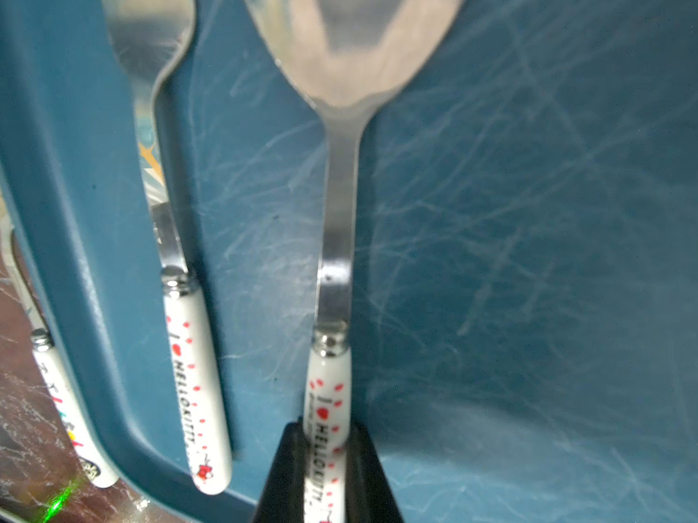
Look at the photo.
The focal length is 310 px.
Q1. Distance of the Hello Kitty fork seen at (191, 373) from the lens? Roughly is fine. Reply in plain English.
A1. About 9 cm.

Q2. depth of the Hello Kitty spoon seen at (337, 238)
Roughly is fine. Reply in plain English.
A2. Its depth is about 7 cm.

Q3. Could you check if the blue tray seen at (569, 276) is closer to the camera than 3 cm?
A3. nope

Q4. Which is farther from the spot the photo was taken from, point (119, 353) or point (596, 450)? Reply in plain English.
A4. Point (119, 353) lies farther out.

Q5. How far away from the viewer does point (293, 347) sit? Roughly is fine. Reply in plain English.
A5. Somewhere near 9 cm.

